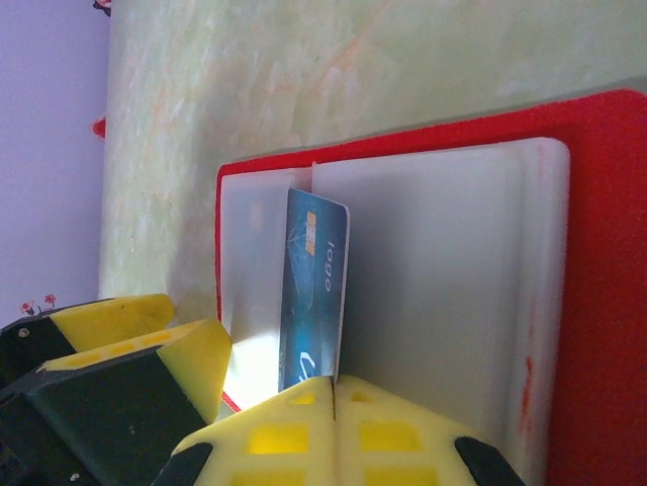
point 418,246 observed depth (m): 0.089
greater camera distance (point 374,246, point 502,249): point 374,246
nearer of point 505,165 and point 250,45: point 505,165
direct distance point 502,249–point 250,45 (m): 0.150
camera depth of point 440,354 (m): 0.085
range to point 281,436 (m): 0.072
Euclidean distance point 374,246 to point 418,246 (m): 0.013
